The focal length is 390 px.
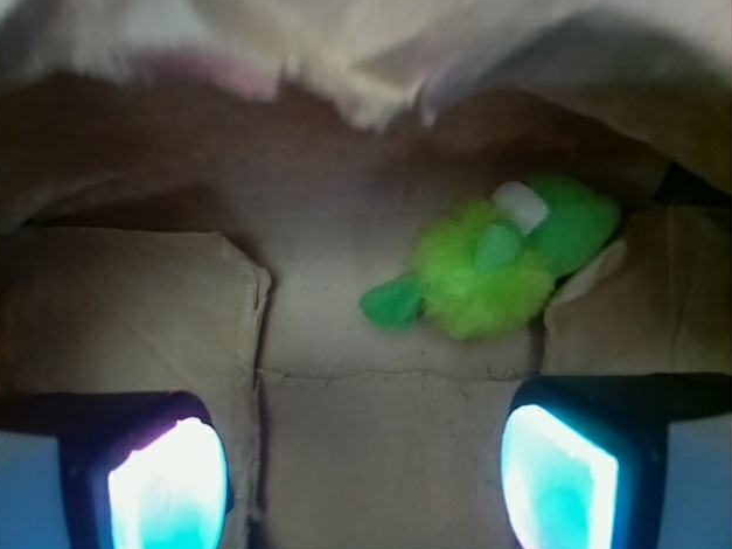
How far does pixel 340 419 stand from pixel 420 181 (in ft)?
0.30

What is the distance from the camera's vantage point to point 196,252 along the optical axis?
0.454 feet

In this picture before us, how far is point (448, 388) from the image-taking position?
0.14 m

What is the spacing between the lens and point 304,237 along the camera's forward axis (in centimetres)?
14.1

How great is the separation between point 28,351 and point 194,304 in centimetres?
7.3

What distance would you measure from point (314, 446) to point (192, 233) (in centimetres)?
9.1

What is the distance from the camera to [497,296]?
0.11 meters

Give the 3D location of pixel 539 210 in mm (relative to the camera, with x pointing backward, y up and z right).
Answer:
(-109, 18, 49)

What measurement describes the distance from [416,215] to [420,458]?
8.8 centimetres

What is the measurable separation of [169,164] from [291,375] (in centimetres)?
8.6

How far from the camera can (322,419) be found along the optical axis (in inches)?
5.48

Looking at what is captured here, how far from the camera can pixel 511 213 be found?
0.11 metres

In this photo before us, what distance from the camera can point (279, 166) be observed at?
13.2 cm

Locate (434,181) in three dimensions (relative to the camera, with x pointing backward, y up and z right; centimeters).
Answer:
(-13.8, 3.3, 2.5)

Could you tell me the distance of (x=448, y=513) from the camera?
0.14m

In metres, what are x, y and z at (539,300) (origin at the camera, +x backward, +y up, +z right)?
(-0.111, -0.007, 0.050)

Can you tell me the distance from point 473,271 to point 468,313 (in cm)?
1.2

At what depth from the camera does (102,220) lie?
0.14 meters
